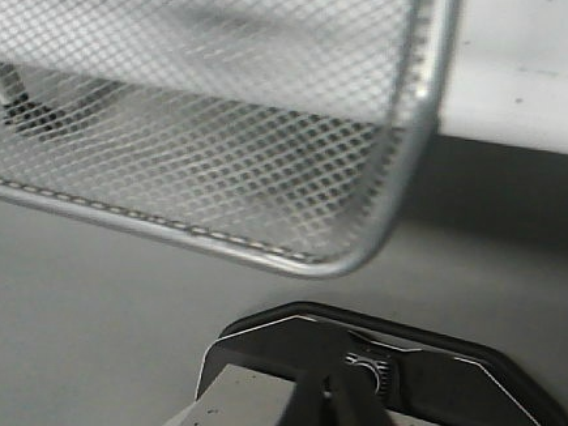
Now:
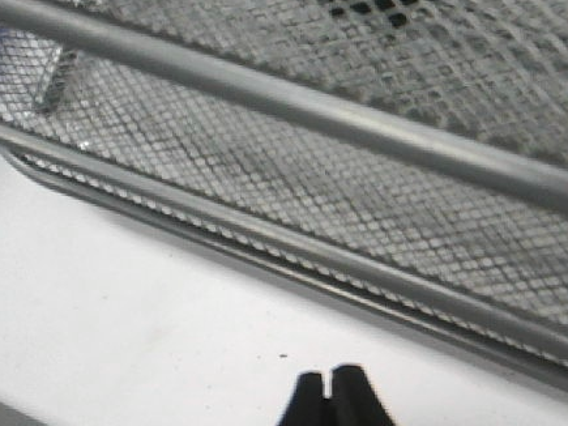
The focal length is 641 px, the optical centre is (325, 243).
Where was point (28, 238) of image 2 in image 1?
out of view
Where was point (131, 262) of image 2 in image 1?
out of view
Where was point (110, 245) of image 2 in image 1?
out of view
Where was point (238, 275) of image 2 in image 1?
out of view
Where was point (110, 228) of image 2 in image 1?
out of view
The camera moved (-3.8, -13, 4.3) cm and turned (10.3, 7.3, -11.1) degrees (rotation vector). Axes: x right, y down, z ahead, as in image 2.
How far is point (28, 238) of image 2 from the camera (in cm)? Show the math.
In image 1: out of view, so can't triangulate
Estimated depth ≈ 27.7 cm
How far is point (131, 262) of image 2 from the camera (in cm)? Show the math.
In image 1: out of view, so can't triangulate
Estimated depth ≈ 26.7 cm
